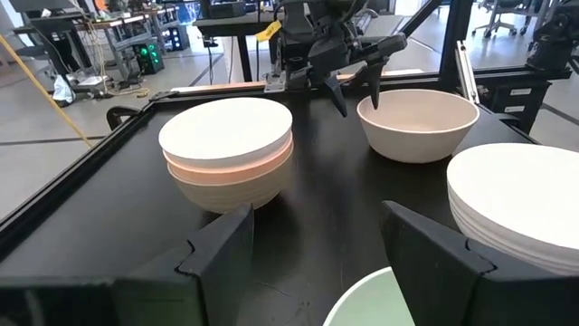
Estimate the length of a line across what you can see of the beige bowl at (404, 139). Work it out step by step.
Physical span: about 13.9 cm
Opposite edges: (363, 126), (471, 126)
Span in the image = 471 - 363 = 108 px
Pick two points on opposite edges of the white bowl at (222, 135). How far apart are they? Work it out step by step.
Physical span: about 14.4 cm
Opposite edges: (159, 143), (291, 124)
Span in the image = sqrt((291 - 159)^2 + (143 - 124)^2) = 133 px
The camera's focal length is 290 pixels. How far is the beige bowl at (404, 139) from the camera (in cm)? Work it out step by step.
Depth = focal length * physical span / span in the image = 290 * 13.9 / 108 = 37.3 cm
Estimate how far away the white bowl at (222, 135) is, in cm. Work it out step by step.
Depth = focal length * physical span / span in the image = 290 * 14.4 / 133 = 31.4 cm
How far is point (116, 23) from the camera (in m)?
4.411
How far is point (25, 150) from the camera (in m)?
2.995
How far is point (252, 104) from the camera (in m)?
0.391
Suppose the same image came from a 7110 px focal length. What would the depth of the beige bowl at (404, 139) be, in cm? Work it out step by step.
Depth = focal length * physical span / span in the image = 7110 * 13.9 / 108 = 915.1 cm
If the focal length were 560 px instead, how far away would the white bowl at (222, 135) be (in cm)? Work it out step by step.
Depth = focal length * physical span / span in the image = 560 * 14.4 / 133 = 60.6 cm
